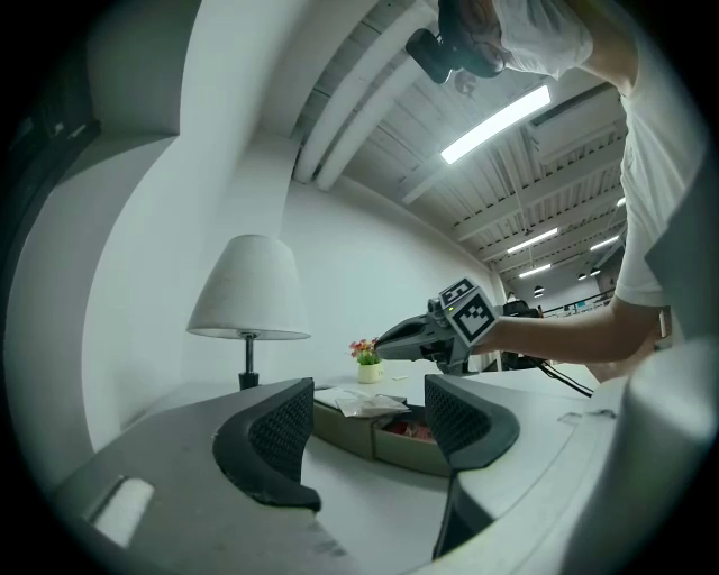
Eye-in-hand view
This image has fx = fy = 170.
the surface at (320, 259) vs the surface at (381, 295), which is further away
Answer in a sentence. For the surface at (320, 259) versus the surface at (381, 295), the deeper object is the surface at (381, 295).
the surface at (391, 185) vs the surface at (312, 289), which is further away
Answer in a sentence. For the surface at (391, 185) versus the surface at (312, 289), the deeper object is the surface at (391, 185).
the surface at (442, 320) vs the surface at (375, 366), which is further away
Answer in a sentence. For the surface at (442, 320) versus the surface at (375, 366), the deeper object is the surface at (375, 366).
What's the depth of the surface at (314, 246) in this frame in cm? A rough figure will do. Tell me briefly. The depth of the surface at (314, 246) is 133 centimetres.
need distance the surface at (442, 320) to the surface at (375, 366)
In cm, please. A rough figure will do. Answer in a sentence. The vector from the surface at (442, 320) to the surface at (375, 366) has a length of 53 centimetres.
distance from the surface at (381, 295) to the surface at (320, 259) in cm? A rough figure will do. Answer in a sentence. The distance of the surface at (381, 295) from the surface at (320, 259) is about 67 centimetres.
